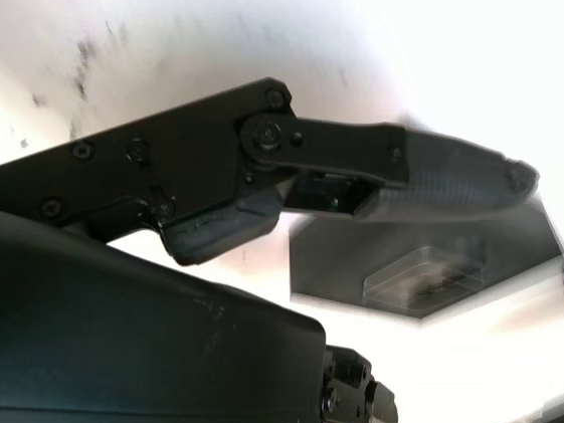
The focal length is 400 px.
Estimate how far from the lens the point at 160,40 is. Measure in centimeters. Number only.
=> 12.1
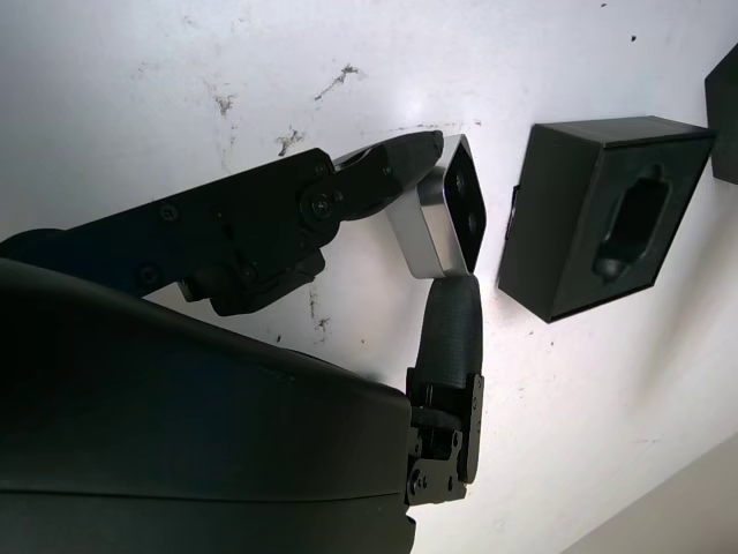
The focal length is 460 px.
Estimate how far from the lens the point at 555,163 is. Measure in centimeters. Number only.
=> 19.6
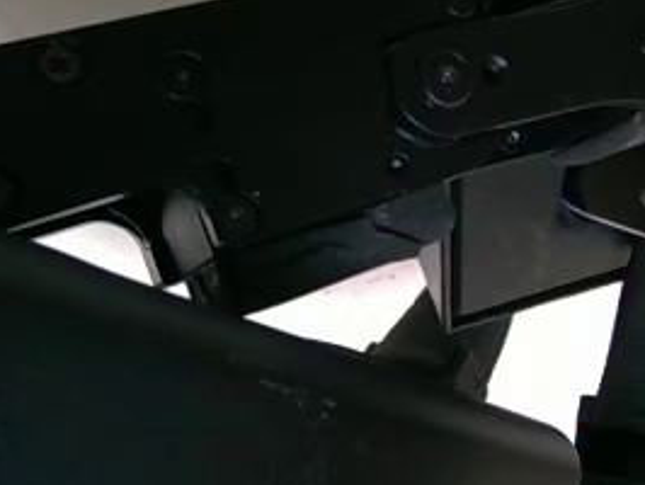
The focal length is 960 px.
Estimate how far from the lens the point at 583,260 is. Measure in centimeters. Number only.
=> 16.5
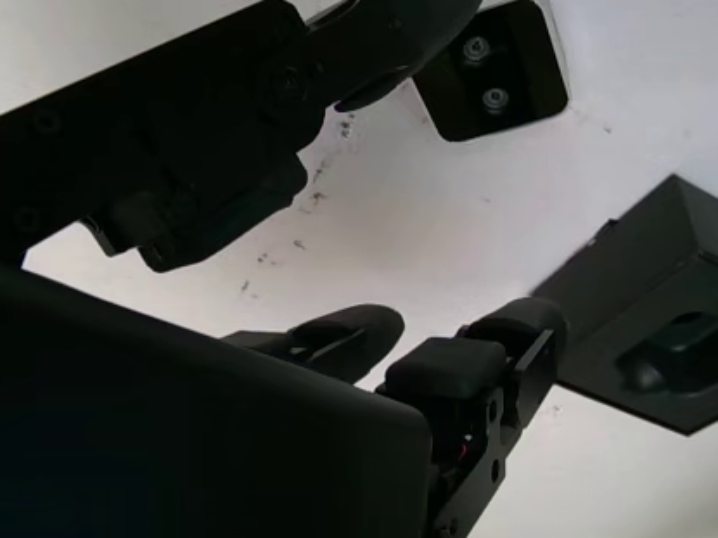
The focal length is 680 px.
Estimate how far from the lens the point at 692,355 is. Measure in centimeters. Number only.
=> 27.1
